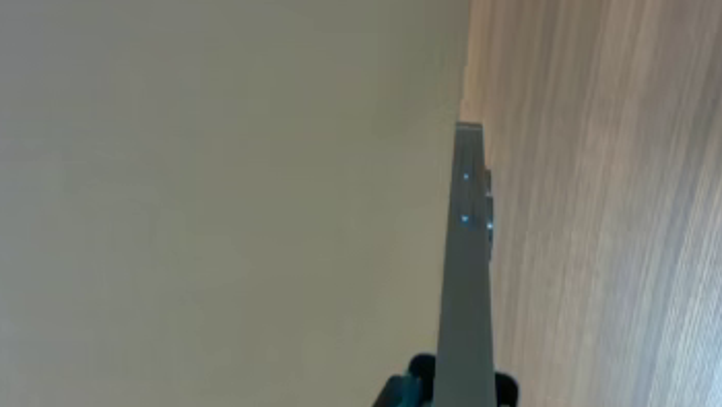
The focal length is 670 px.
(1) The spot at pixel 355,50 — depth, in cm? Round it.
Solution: Approximately 51 centimetres.
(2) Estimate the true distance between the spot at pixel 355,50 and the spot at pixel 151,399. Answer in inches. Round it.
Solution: roughly 12 inches
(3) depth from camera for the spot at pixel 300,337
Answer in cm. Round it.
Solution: Its depth is about 60 centimetres.
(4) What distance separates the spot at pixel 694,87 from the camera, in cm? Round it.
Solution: I'd say 38 centimetres.
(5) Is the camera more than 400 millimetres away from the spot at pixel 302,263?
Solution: Yes
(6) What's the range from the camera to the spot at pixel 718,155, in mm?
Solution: It's about 373 millimetres away.
